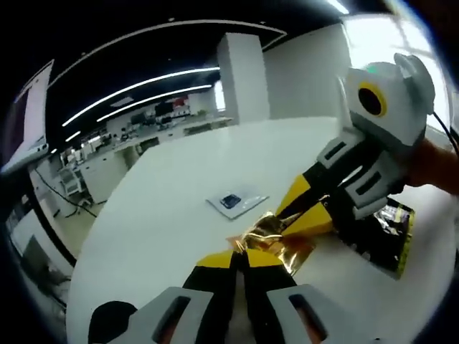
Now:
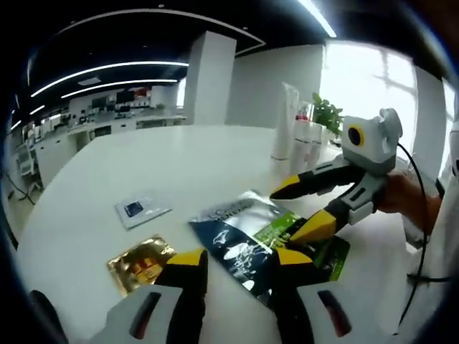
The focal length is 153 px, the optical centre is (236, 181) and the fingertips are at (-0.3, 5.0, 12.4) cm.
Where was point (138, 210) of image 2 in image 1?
[236, 201]
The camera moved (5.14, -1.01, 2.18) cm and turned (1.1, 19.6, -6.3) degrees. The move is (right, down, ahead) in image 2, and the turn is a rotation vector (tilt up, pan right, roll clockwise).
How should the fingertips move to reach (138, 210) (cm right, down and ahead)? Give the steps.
In image 1: (236, 201)
Lens distortion: too large to triangulate
Estimated depth: about 15.5 cm
Right of the camera: about -11.9 cm
Down from the camera: about 3.5 cm
From the fingertips = (right, down, depth) - fingertips = (-11.9, 3.5, 15.5) - (-0.3, 5.0, 12.4) = (-11.6, -1.5, 3.1) cm
Between the fingers? no
